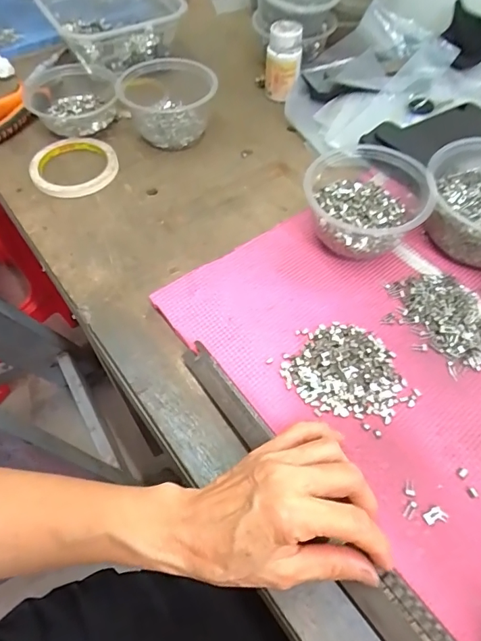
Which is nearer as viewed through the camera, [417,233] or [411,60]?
[417,233]

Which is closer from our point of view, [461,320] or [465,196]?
[461,320]

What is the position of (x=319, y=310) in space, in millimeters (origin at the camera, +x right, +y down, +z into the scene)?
(71, -9, 397)

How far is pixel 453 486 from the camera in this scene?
0.315 meters

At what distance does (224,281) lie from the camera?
41.5cm

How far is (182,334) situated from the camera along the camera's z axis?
0.386 meters

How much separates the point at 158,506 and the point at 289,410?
121 millimetres

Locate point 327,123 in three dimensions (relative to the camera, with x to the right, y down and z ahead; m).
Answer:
(0.110, -0.248, 0.554)

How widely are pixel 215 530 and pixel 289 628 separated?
3.58 inches

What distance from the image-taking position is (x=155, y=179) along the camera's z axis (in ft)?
1.681

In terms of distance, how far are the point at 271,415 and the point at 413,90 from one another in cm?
48.6

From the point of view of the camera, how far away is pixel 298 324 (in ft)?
1.273

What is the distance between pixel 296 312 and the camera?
0.395m

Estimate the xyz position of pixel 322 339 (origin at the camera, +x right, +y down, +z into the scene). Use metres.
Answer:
(0.070, 0.016, 0.376)

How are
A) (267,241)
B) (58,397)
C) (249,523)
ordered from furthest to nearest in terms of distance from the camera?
(58,397), (267,241), (249,523)

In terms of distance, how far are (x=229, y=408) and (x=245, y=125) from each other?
0.410m

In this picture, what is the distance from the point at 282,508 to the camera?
24.6 centimetres

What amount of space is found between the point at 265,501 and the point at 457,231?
29.9 cm

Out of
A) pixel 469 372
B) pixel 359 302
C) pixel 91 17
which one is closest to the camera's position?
pixel 469 372

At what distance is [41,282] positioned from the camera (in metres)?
1.052

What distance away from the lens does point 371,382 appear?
0.354m

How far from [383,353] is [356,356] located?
2.5 centimetres

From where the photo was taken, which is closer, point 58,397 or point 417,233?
point 417,233
